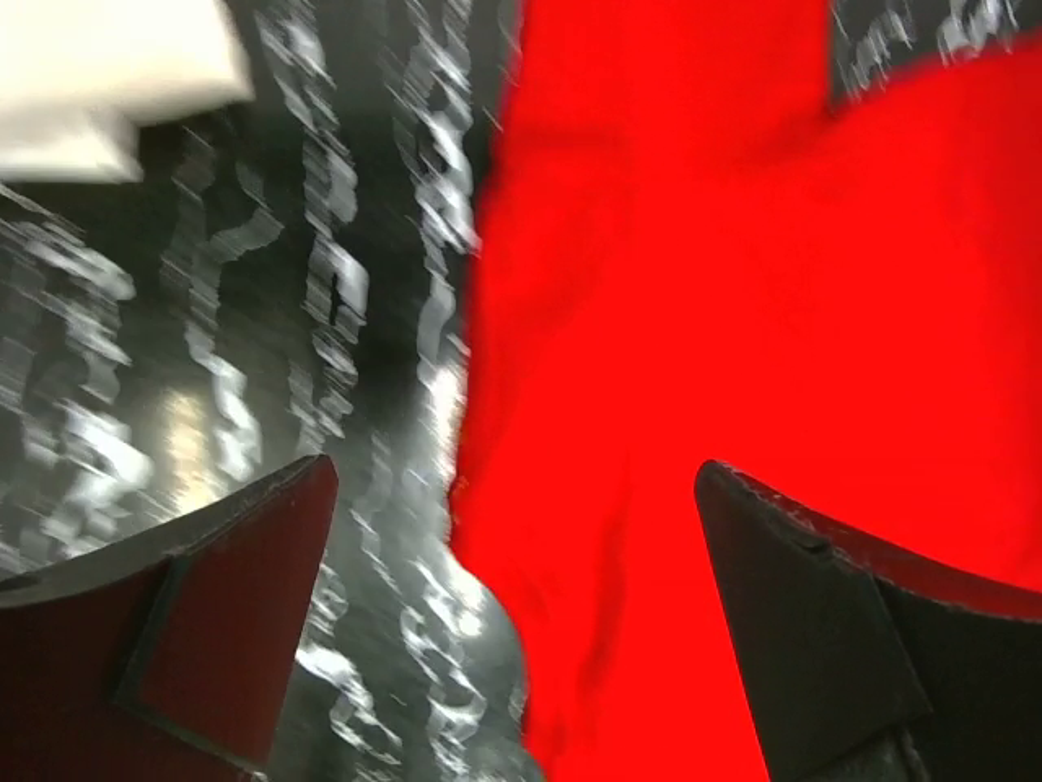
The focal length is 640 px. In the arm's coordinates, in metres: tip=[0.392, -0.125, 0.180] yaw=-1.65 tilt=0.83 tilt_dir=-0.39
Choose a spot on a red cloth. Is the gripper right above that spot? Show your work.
Red cloth: at (775, 285)
Spot straight below the gripper: (407, 407)
Offset right in the picture ≈ 0.208 m
Offset up in the picture ≈ 0.066 m
Picture right, in the arm's axes = (cos(yaw), sin(yaw)) = (cos(-1.65), sin(-1.65)) = (-0.079, -0.997)
Picture up, in the arm's axes = (-sin(yaw), cos(yaw)) = (0.997, -0.079)
Move = offset right × picture right + offset up × picture up = 0.208 × (-0.079, -0.997) + 0.066 × (0.997, -0.079) = (0.049, -0.213) m
Target = tip + move = (0.392, -0.125) + (0.049, -0.213) = (0.441, -0.338) m
Length of the move = √(0.049² + (-0.213)²) = 0.219 m
Lined up (within 0.02 m)? 0.219 ≥ 0.02, so no
